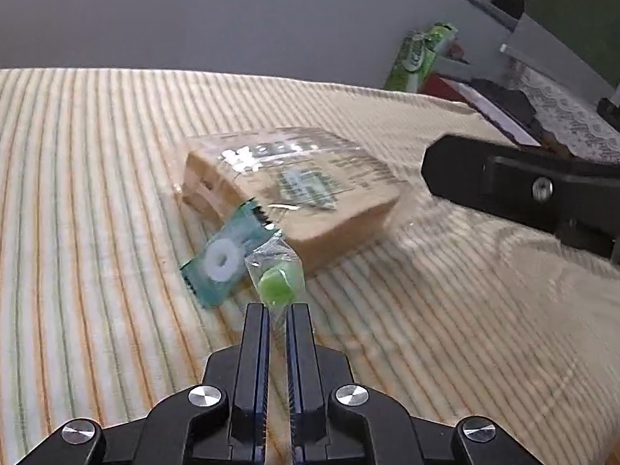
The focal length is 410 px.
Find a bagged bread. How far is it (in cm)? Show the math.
Position in the image: (319, 186)
Edge pixels: (198, 137), (379, 232)
Apparent span = √((379 - 198)² + (232 - 137)²) = 204 px
Physical span ≈ 10.9 cm
Distance from the camera = focal length · physical span / apparent span = 410 · 10.9 / 204 = 21.9 cm
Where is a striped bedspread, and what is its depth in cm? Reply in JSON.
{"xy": [42, 303], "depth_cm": 13.8}
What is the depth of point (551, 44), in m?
1.109
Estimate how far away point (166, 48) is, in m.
0.708
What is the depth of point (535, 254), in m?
0.282
